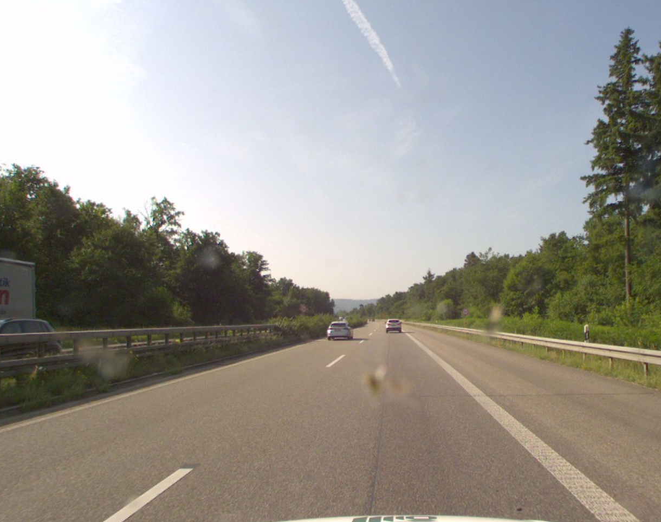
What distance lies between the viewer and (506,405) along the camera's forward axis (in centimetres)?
863

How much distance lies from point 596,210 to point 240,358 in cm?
4359

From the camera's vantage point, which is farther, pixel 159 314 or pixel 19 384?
pixel 159 314

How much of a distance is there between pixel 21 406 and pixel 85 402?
124 centimetres

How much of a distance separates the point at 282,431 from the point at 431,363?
11.0 m

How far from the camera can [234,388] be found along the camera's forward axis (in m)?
12.2

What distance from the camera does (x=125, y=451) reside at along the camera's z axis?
21.4 ft

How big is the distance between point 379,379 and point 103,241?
55.3m

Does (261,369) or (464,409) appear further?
(261,369)

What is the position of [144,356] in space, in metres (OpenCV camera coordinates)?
(-5.51, 2.92, 16.47)

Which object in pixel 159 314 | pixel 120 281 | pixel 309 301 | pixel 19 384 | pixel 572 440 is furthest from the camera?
pixel 159 314

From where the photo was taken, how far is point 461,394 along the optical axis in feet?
33.5

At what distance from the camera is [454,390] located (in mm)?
10893

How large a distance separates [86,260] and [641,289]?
56.5m

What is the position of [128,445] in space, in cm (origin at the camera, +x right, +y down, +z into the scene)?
(-248, 231, 670)

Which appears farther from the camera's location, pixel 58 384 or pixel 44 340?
pixel 44 340

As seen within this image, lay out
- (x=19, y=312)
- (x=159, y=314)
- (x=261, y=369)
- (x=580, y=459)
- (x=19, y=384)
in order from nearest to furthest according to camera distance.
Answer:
(x=580, y=459)
(x=19, y=384)
(x=261, y=369)
(x=19, y=312)
(x=159, y=314)

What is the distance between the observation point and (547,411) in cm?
800

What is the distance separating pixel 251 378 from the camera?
14397 mm

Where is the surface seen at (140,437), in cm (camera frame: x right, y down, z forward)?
(-250, 236, 715)

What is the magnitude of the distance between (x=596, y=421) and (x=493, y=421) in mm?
1491

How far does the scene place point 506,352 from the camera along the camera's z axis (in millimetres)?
22515

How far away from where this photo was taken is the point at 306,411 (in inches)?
343
